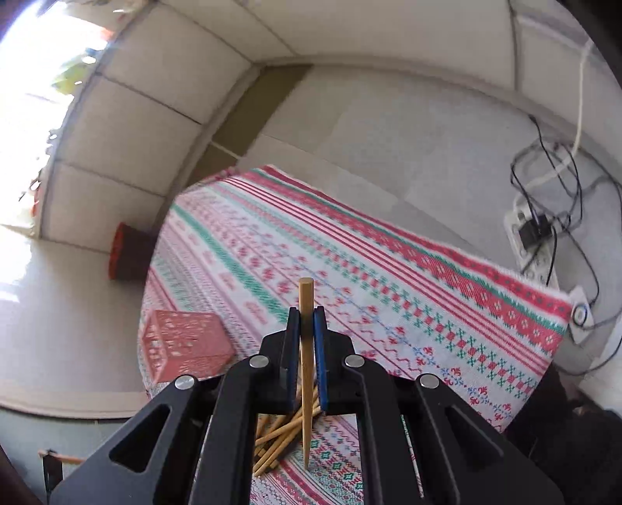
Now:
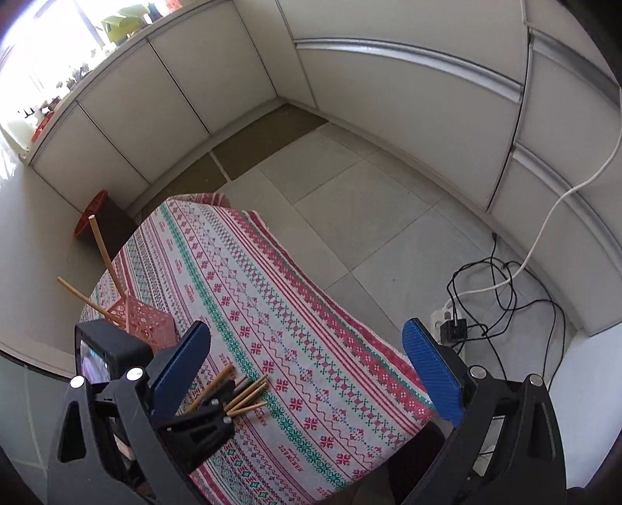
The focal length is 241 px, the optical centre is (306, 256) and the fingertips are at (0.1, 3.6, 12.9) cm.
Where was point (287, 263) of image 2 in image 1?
[325, 202]
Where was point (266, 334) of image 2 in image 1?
[329, 297]
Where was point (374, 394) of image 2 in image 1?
[490, 334]
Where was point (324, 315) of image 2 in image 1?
[394, 247]
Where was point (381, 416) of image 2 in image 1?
[506, 361]
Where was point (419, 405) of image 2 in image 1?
[544, 332]
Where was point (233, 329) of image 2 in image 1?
[287, 304]
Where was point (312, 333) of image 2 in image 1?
[388, 275]
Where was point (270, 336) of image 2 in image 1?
[335, 298]
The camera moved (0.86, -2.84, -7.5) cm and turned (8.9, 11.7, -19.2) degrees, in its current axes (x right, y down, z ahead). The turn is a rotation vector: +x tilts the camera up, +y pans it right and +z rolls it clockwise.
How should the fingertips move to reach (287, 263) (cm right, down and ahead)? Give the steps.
In image 1: (325, 202)
Lens distortion: small
Without the rotation = (325, 202) rotated by (-8.9, -11.7, 19.2) degrees = (287, 241)
Parallax in y = 241 - 263 = -22 px
Pixels from centre = 241 - 256 = -15 px
Depth = (focal length * move down - pixels from centre * move ahead) / parallax = (241 * (-2.84) - (-15) * (-7.5)) / (-22) = (-684.44 - 112.5) / (-22) = -796.94 / (-22) = 36.2 cm
Right of the camera ≈ -3.0 cm
Down from the camera ≈ 1.1 cm
Offset = (right, down, depth) - fingertips = (-3.0, 1.1, 36.2) - (0.1, 3.6, 12.9) = (-3.1, -2.5, 23.3) cm
Between the fingers? no
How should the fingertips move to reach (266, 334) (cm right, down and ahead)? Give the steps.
In image 1: (329, 297)
Lens distortion: small
Without the rotation = (329, 297) rotated by (-8.9, -11.7, 19.2) degrees = (258, 334)
Parallax in x = 258 - 266 = -8 px, too small to triangulate
Depth ≈ 29.0 cm
Right of the camera ≈ -5.2 cm
Down from the camera ≈ 9.8 cm
Offset = (right, down, depth) - fingertips = (-5.2, 9.8, 29.0) - (0.1, 3.6, 12.9) = (-5.3, 6.2, 16.1) cm
Between the fingers? no
